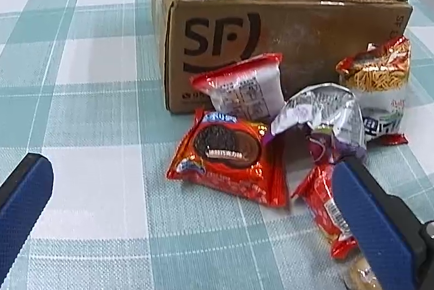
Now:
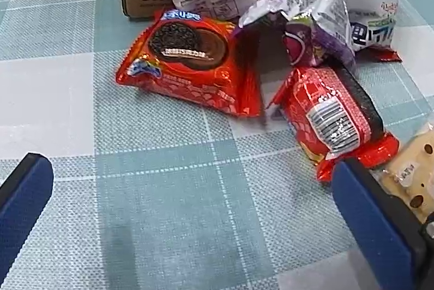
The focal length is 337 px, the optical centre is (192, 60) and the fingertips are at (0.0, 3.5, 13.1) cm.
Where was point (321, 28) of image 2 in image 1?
[340, 140]
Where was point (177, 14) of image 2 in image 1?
[217, 116]
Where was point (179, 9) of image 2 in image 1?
[218, 112]
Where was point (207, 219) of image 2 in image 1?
[242, 288]
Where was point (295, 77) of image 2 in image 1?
[316, 173]
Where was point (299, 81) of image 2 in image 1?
[319, 176]
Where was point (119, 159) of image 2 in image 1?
[169, 241]
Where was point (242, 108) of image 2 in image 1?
[272, 199]
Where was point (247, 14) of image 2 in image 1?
[278, 122]
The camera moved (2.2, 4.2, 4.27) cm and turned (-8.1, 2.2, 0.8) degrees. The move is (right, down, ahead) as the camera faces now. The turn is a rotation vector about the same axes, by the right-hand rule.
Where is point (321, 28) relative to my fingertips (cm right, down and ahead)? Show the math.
Match in image 1: (340, 140)
Lens distortion: too large to triangulate
Depth ≈ 18.8 cm
Right of the camera ≈ 7.7 cm
Down from the camera ≈ -1.9 cm
From the fingertips = (right, down, depth) - fingertips = (7.7, -1.9, 18.8) - (0.0, 3.5, 13.1) = (7.7, -5.4, 5.7) cm
Would the fingertips close on that exact spot? no
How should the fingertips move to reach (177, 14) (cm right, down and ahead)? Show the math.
Match in image 1: (217, 116)
Lens distortion: small
Corrected for the turn = (217, 116) rotated by (8.1, -2.2, -0.8) degrees = (204, 68)
Disparity in y = 68 - 14 = 54 px
Pixels from centre = 68 - 60 = 8 px
Depth = (focal length × move down - pixels from centre × move ahead) / disparity = (337 × 4.2 - 8 × 4.27) / 54 = (1415.4 - 34.16) / 54 = 1381.24 / 54 = 25.6 cm
Right of the camera = (x - centre x) × depth / focal length = (177 - 192) × 25.6 / 337 = -1.1 cm
Down from the camera = (y - centre y) × depth / focal length = (14 - 60) × 25.6 / 337 = -3.5 cm
From the fingertips = (right, down, depth) - fingertips = (-1.1, -3.5, 25.6) - (0.0, 3.5, 13.1) = (-1.1, -7.0, 12.5) cm
Would the fingertips close on that exact spot? no
